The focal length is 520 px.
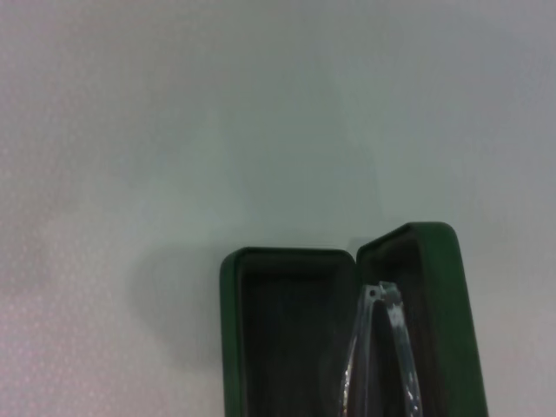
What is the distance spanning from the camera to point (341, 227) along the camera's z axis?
0.27 metres

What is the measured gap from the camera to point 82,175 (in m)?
0.22

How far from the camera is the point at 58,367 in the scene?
0.636 feet

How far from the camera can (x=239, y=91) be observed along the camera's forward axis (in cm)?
26.3

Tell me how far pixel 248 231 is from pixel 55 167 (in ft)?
0.28

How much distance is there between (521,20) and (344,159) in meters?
0.23

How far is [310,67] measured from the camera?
0.951 ft

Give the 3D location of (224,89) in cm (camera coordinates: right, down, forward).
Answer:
(-2.9, -5.9, 25.9)

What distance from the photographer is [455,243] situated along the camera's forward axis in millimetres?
194

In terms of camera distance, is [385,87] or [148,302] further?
[385,87]

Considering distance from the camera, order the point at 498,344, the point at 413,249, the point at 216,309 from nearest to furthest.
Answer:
the point at 413,249, the point at 216,309, the point at 498,344

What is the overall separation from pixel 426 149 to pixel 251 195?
12.5 cm

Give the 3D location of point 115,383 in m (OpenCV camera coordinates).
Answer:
(-0.064, 0.066, 0.202)

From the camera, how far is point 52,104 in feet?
0.72

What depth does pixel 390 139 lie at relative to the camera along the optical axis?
0.30m

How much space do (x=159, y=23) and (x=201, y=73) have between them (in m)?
0.03

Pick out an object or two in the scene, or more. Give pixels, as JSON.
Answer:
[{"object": "clear glasses", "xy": [403, 346]}]

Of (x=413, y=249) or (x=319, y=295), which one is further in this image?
(x=319, y=295)
